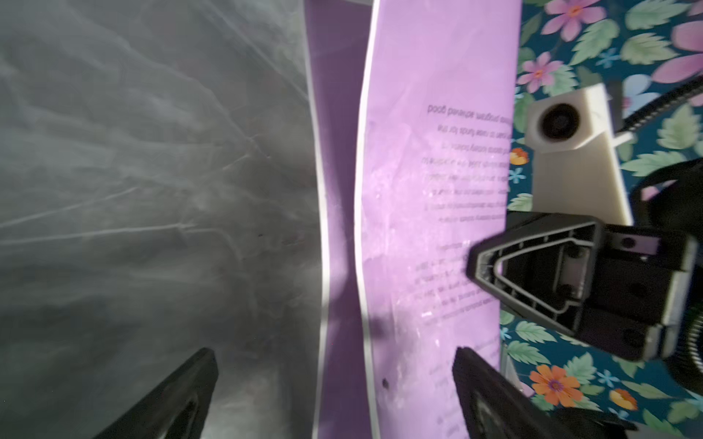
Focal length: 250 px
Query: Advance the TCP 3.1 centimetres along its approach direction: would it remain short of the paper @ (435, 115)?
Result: yep
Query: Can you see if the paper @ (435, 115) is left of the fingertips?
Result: nope
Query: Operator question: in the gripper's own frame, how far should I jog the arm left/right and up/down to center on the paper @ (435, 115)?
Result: right by 4.0 centimetres / up by 7.9 centimetres
